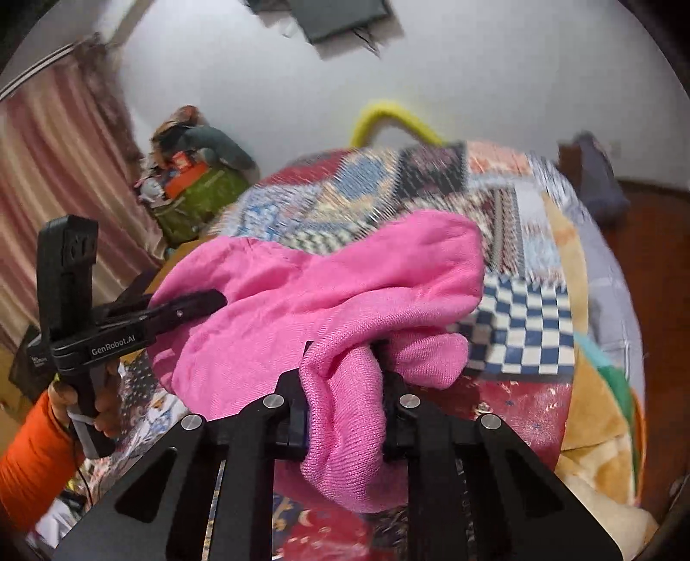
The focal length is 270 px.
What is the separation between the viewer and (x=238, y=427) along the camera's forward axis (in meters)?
0.068

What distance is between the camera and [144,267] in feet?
4.782

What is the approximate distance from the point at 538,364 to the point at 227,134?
1.826 metres

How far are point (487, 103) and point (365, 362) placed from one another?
4.344 ft

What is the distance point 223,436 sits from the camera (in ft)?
0.218

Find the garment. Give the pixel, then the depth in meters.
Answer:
(328,294), 0.153 meters

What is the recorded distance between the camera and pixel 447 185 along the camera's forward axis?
42.2 centimetres

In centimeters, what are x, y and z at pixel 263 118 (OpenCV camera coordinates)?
(-42.0, -95.7, 126.6)

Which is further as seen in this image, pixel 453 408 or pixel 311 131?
pixel 311 131

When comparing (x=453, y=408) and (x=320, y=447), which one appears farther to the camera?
(x=453, y=408)

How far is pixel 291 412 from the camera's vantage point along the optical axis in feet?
0.261

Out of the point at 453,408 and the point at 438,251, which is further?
the point at 453,408

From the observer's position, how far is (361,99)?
1.056 metres

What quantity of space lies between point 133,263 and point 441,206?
5.972 ft

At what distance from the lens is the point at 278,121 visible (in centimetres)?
125.9

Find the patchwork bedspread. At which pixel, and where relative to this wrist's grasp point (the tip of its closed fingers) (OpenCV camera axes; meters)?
[531, 319], offset (0.156, -0.010, 0.044)

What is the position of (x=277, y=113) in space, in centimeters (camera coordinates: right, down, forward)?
(-33.2, -95.5, 122.3)

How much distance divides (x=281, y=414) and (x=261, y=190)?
0.687 m

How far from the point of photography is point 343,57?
89.6 cm
